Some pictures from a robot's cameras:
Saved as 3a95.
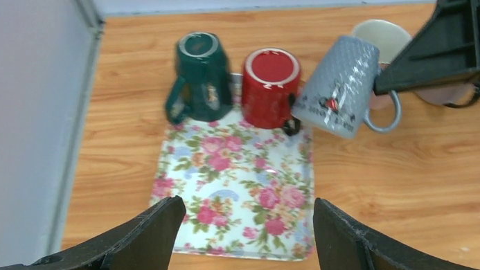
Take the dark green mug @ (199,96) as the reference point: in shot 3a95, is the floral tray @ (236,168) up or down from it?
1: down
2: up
1
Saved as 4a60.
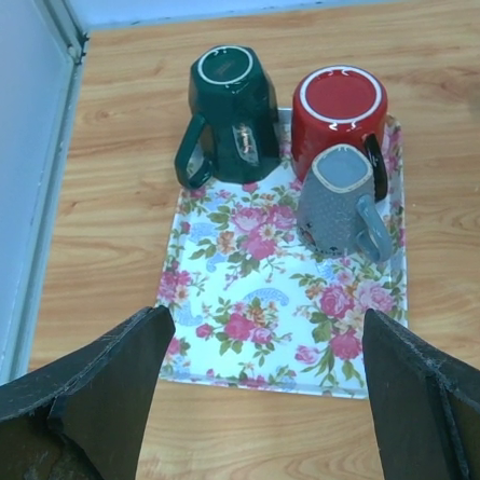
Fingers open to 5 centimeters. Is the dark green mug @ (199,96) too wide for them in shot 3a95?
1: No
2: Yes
2
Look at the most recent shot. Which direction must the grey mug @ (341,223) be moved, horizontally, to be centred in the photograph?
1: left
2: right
1
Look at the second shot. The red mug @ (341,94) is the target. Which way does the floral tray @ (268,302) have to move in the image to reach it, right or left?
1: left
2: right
2
